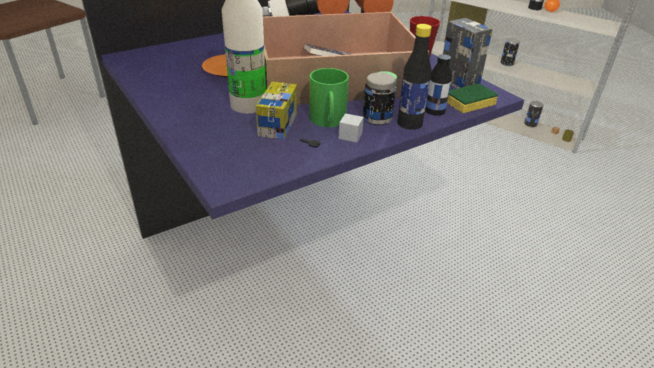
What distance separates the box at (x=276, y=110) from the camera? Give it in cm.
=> 108 centimetres
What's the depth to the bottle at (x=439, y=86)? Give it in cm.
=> 119 centimetres
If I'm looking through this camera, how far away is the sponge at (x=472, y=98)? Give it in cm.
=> 125 centimetres
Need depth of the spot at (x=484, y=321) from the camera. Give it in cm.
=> 162 centimetres
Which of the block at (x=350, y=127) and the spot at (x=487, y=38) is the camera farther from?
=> The spot at (x=487, y=38)
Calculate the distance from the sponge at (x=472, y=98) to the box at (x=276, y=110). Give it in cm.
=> 49 centimetres
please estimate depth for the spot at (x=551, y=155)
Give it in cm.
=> 243 centimetres
